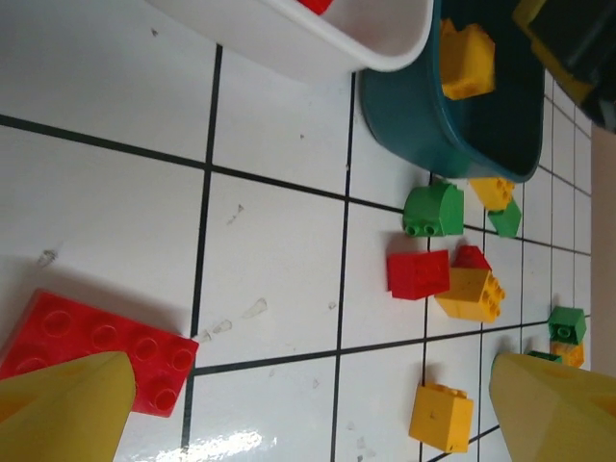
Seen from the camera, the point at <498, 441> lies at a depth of 39.0 cm.
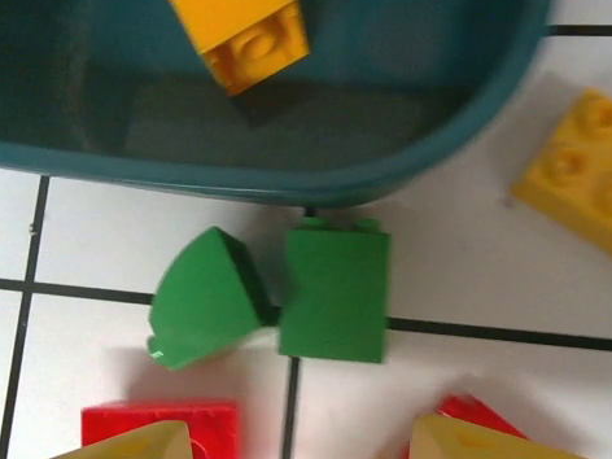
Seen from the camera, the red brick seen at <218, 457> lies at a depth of 14.0 cm.
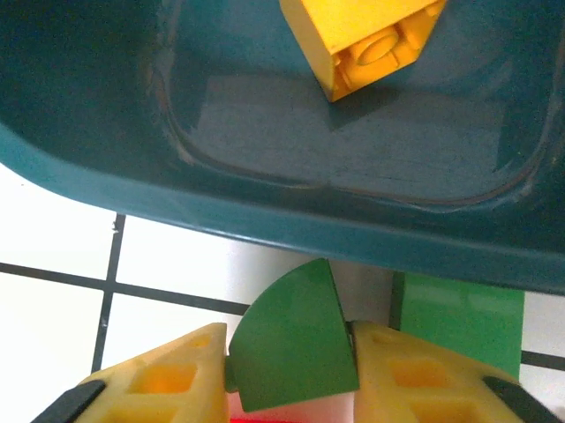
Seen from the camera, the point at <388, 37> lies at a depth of 9.5 cm.
